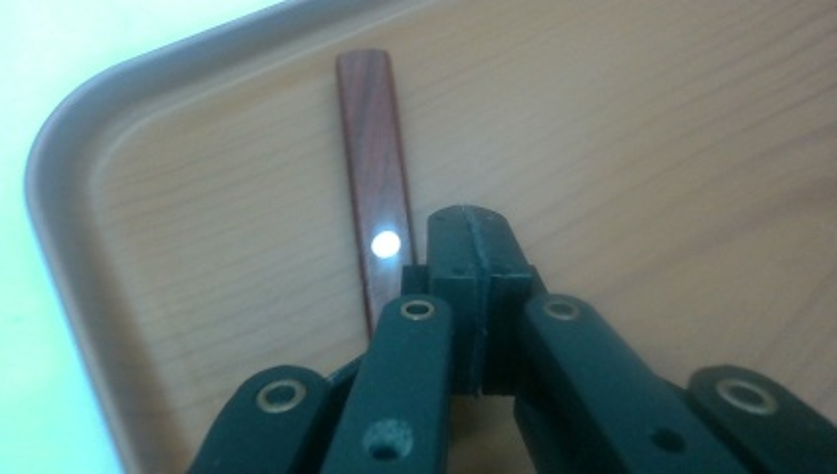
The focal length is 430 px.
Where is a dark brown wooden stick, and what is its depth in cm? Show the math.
Position in the image: (364, 70)
Endpoints: (352, 193), (405, 186)
Size in pixels = sqrt((405 - 352)^2 + (193 - 186)^2) = 53 px
Actual size ≈ 1.4 cm
Distance = focal length * actual size / size in pixels = 430 * 1.4 / 53 = 11.4 cm
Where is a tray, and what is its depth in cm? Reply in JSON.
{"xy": [626, 123], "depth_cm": 13.8}
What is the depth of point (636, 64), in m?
0.147
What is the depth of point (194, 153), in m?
0.121
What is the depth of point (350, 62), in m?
0.124
